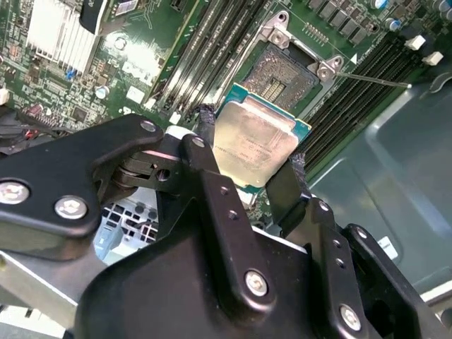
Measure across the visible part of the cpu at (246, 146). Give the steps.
Real size ≈ 4.1 cm
Edges: (214, 127), (281, 166)
Apparent size = sqrt((281 - 214)^2 + (166 - 127)^2) = 78 px
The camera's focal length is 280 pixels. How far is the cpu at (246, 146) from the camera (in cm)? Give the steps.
Depth = focal length * real size / apparent size = 280 * 4.1 / 78 = 14.7 cm
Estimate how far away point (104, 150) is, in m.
0.08
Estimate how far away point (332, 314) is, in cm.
6.5
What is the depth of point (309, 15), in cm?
20.0
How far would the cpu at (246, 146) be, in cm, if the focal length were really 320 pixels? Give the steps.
Depth = focal length * real size / apparent size = 320 * 4.1 / 78 = 16.8 cm
